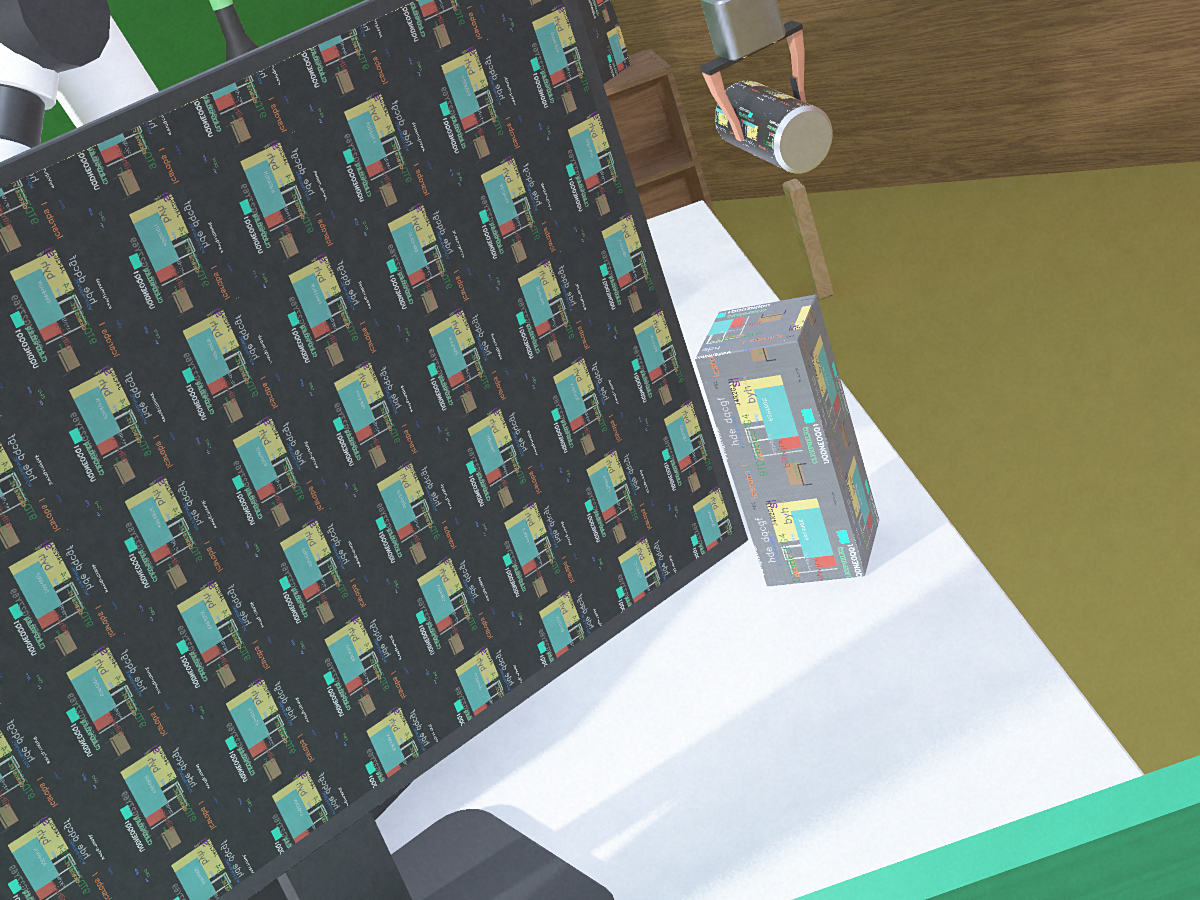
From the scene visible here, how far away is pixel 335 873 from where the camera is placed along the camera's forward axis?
88.6cm

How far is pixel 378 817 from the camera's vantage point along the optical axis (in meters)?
1.06

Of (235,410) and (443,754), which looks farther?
(443,754)

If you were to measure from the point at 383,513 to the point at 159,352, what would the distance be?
0.487ft

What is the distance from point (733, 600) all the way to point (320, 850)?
1.249ft

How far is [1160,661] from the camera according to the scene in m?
2.06

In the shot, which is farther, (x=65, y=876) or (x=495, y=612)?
(x=495, y=612)

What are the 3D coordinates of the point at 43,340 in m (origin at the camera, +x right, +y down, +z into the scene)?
(-0.247, -0.049, 0.735)

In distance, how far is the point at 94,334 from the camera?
0.75 metres

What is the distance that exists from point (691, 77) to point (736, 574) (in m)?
3.04

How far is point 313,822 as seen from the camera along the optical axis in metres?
0.86

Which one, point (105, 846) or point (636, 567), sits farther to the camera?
point (636, 567)

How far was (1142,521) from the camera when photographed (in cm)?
234.4

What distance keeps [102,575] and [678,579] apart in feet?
1.15

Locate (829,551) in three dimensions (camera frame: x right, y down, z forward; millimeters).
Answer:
(156, 69, 1124)

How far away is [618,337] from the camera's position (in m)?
0.92

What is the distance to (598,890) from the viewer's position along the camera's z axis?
0.91m
